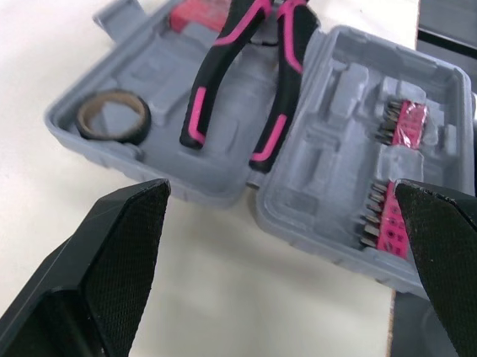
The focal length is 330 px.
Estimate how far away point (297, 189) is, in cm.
18.8
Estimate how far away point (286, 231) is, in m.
0.163
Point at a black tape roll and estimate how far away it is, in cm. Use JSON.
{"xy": [95, 101], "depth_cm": 20.1}
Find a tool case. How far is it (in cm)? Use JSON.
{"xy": [313, 196], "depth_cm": 18.9}
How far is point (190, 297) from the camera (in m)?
0.154
